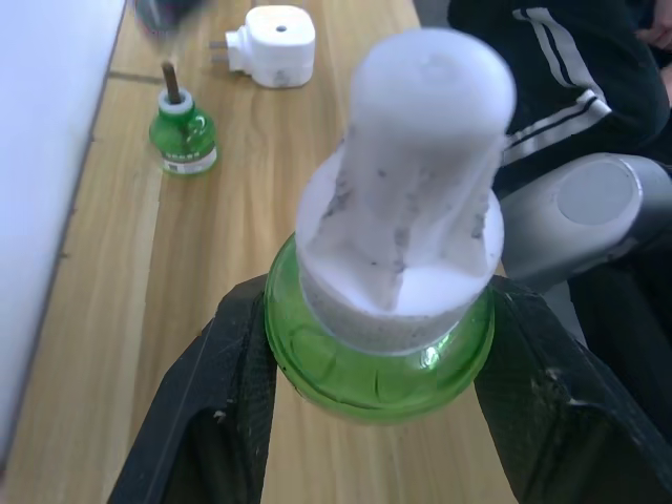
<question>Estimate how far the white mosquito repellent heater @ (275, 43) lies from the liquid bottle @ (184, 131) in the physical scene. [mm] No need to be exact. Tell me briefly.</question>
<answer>Somewhere around 107 mm.</answer>
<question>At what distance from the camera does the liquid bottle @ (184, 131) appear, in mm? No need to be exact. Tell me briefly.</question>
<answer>It's about 262 mm away.</answer>
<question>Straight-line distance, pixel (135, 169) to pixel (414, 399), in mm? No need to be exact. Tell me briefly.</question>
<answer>~277 mm</answer>
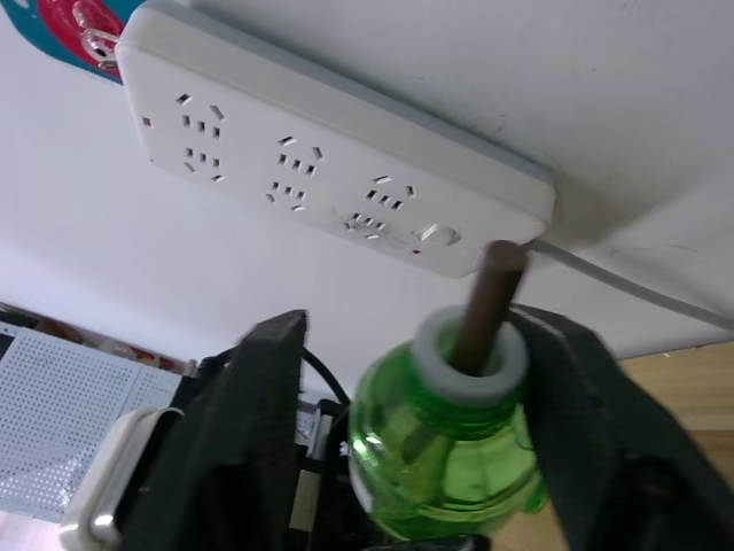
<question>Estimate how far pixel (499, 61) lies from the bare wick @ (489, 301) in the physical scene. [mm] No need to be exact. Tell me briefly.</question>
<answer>Somewhere around 112 mm.</answer>
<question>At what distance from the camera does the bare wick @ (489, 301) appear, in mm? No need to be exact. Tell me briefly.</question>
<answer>It's about 73 mm away.</answer>
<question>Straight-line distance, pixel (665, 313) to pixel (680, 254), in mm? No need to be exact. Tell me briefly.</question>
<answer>~73 mm</answer>
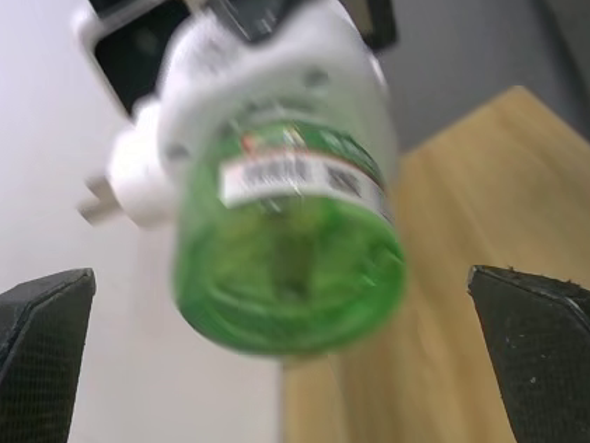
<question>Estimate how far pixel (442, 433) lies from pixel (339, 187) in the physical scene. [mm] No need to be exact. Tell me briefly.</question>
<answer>Somewhere around 306 mm.</answer>
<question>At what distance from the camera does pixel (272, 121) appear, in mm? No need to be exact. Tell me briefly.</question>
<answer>It's about 111 mm away.</answer>
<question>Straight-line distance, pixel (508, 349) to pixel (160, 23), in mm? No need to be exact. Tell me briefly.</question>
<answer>~165 mm</answer>
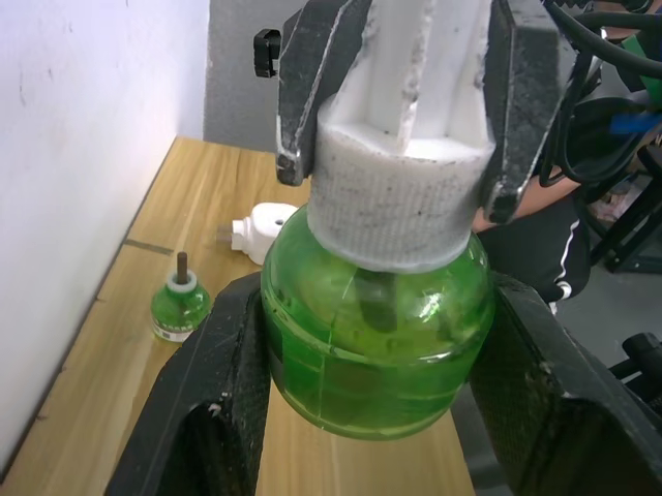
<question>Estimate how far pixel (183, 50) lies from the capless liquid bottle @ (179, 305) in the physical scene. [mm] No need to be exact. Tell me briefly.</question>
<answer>Somewhere around 331 mm.</answer>
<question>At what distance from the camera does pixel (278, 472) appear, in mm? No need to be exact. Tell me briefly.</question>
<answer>It's about 257 mm away.</answer>
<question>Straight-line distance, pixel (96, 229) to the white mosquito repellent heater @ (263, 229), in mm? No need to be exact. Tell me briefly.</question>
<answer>~132 mm</answer>
